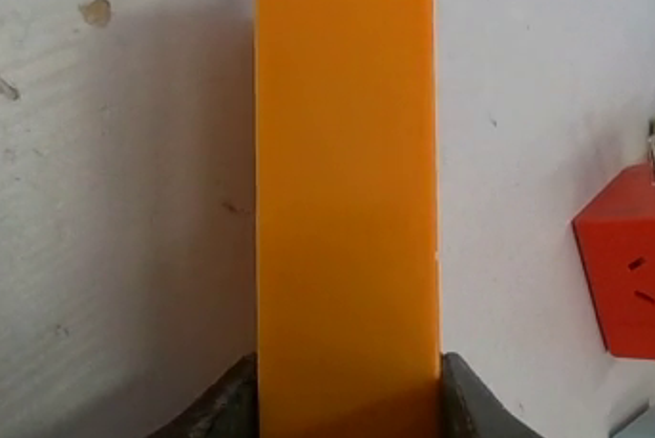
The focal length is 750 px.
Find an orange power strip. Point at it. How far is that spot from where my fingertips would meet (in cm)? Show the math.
Where the fingertips would meet: at (353, 361), depth ≈ 14.8 cm
Orange power strip: at (346, 96), depth ≈ 12.4 cm
Forward = object depth − fingertip depth = 12.4 − 14.8 = -2.4 cm
Right of the fingertips ≈ 0.0 cm
Down from the fingertips ≈ -4.8 cm
Distance = √(forward² + right² + down²) = √((-2.4)² + 0.0² + (-4.8)²) = 5.4 cm
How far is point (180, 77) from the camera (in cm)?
15.5
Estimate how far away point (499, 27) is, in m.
0.245
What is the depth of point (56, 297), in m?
0.134
